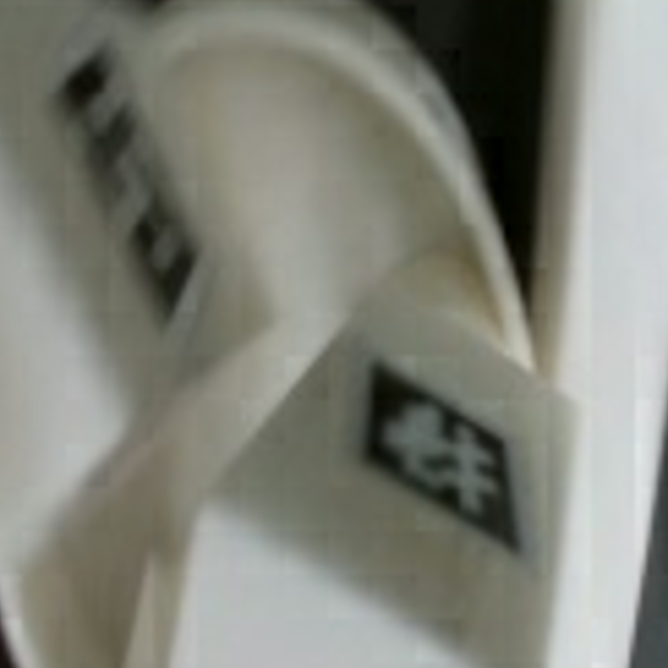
**Question:** From the camera, how far is point (106, 62)?
**Answer:** 120 mm

**Question:** From the camera, how far is point (123, 52)?
**Answer:** 127 mm

**Question:** From the camera, how far is point (30, 583)?
**Answer:** 170 mm

